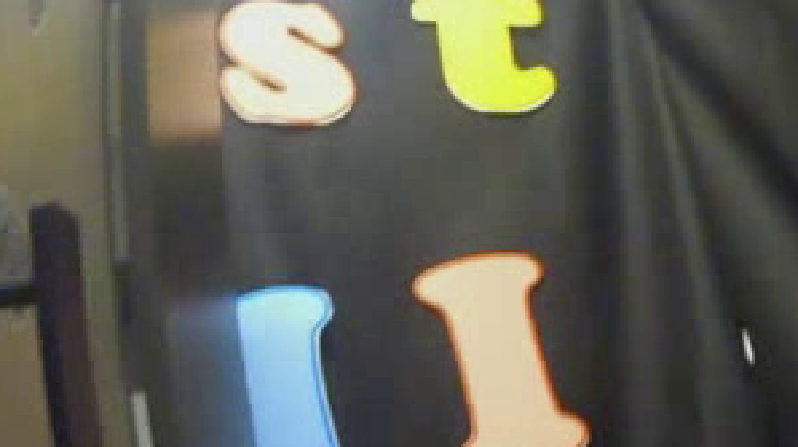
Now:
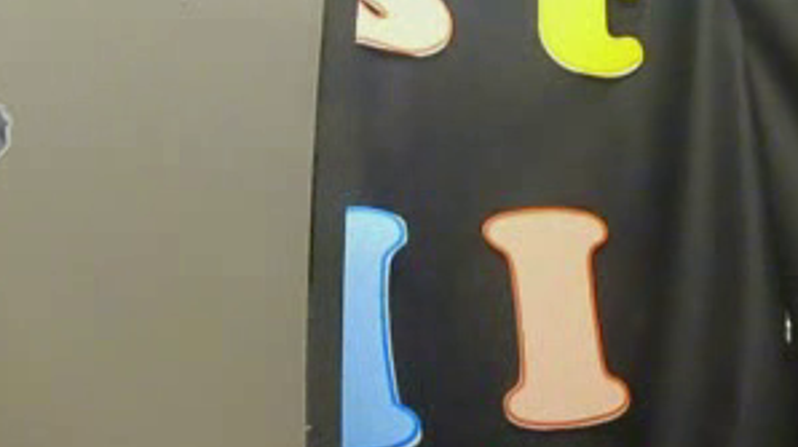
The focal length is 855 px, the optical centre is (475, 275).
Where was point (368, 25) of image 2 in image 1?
[262, 100]
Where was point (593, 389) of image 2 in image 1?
[549, 429]
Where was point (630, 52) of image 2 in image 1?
[541, 82]
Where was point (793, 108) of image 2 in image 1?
[712, 114]
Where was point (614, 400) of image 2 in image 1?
[572, 437]
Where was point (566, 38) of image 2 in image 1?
[474, 80]
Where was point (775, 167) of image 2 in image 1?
[704, 177]
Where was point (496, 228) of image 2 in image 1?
[426, 284]
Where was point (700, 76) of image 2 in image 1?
[619, 95]
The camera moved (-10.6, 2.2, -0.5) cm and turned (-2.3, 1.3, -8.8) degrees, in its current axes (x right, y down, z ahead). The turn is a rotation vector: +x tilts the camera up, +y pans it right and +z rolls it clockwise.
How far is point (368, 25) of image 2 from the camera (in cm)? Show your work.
Match in image 1: (262, 100)
Lens distortion: too large to triangulate
Estimated depth ≈ 96.9 cm
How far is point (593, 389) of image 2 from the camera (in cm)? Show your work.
Match in image 1: (549, 429)
Lens distortion: too large to triangulate
Estimated depth ≈ 103.2 cm
